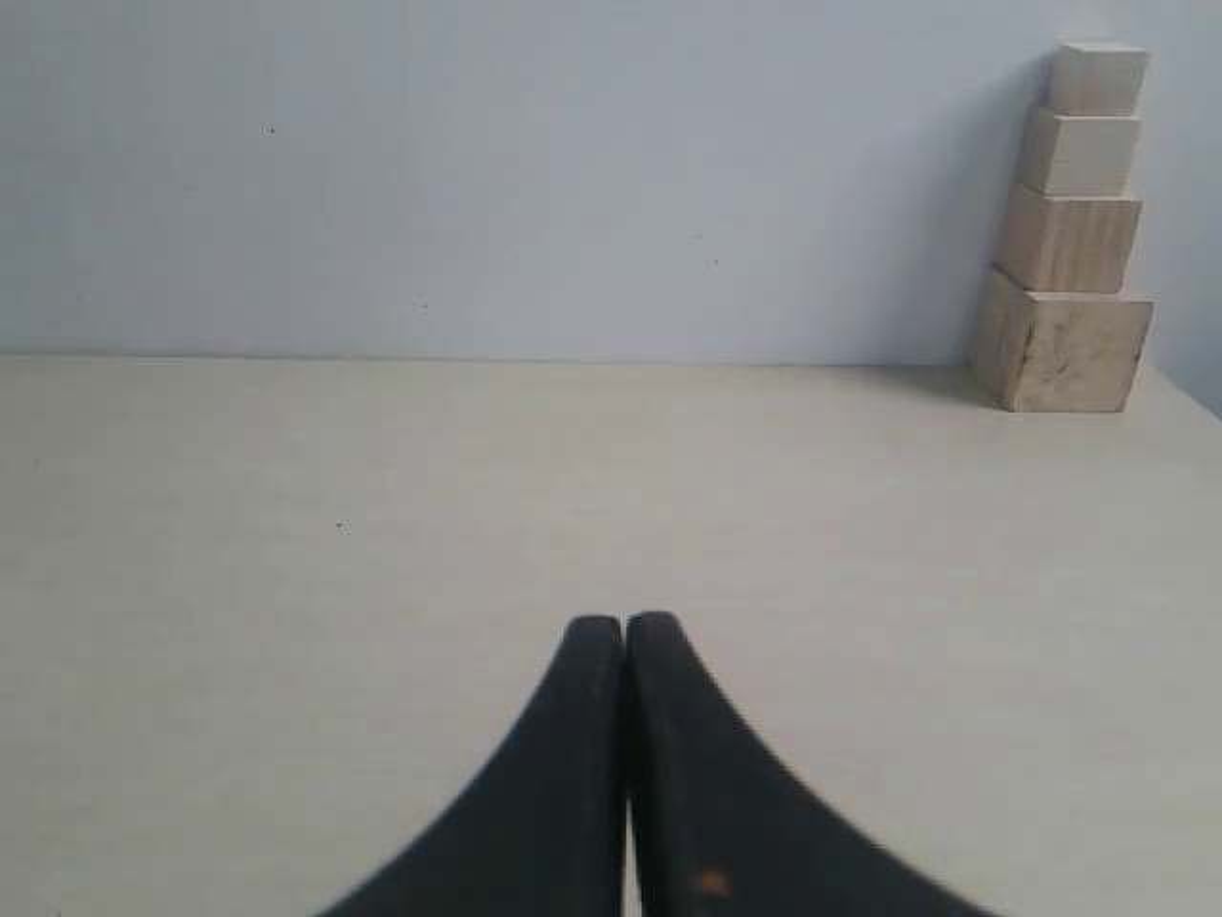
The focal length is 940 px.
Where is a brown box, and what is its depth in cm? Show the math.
Location: (1051, 352)
Opposite edges: (1045, 409), (1068, 295)
Apparent span = √((1068 - 1045)² + (409 - 295)²) = 116 px
Physical span ≈ 7.9 cm
Depth = focal length · physical span / apparent span = 940 · 7.9 / 116 = 64.0 cm
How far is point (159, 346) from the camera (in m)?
0.687
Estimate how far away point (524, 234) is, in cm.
65.0
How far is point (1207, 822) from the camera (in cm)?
34.9
